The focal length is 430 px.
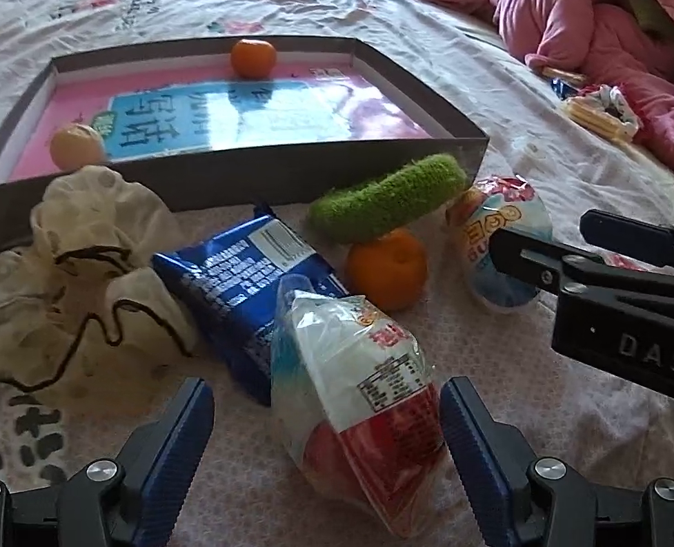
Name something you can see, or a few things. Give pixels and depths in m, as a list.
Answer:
- walnut [78,146]: 0.196 m
- shallow grey box [227,177]: 0.201 m
- beige drawstring pouch [82,277]: 0.130 m
- green fuzzy roll [385,208]: 0.176 m
- blue snack packet [241,284]: 0.153 m

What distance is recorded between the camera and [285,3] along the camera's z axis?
0.578 m

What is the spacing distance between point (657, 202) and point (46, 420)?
1.564 feet

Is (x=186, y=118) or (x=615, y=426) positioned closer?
(x=615, y=426)

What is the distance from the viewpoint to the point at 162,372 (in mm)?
146

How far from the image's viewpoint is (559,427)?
0.156m

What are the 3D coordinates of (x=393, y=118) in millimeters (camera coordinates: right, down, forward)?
(44, -120, 315)

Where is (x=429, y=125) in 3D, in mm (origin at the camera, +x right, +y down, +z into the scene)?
(70, -113, 305)

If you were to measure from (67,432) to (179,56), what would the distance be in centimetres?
34.2

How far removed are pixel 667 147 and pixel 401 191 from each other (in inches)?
20.70

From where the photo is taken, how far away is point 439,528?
12.5cm

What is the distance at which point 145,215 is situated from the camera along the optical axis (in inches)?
6.35

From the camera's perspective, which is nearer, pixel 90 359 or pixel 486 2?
pixel 90 359

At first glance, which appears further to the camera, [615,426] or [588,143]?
[588,143]

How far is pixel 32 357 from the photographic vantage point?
0.393ft

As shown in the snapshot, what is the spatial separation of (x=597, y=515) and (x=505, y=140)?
34.8 centimetres

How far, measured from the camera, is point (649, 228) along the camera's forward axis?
0.543ft

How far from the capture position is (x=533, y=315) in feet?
0.678
